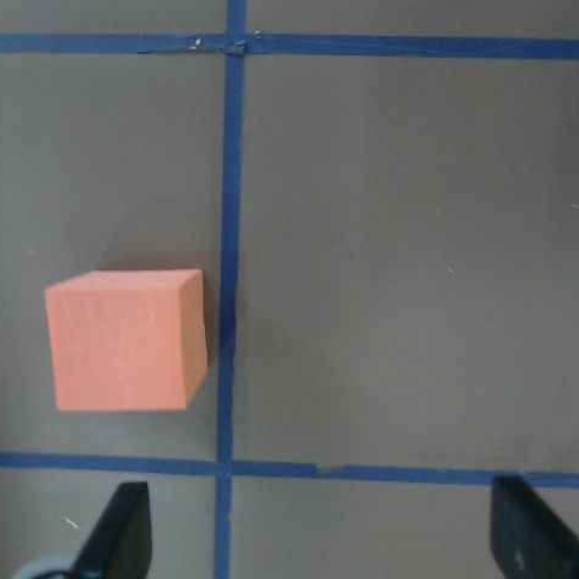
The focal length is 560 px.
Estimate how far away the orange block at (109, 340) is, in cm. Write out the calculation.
Physical size ~ 7.5 cm
Edge pixels: (50, 342), (203, 339)
Apparent size = sqrt((203 - 50)**2 + (342 - 339)**2) = 153 px
Depth = focal length * physical size / apparent size = 560 * 7.5 / 153 = 27.5 cm
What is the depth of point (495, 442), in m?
0.319
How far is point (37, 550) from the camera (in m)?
0.343
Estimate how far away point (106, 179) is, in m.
0.299
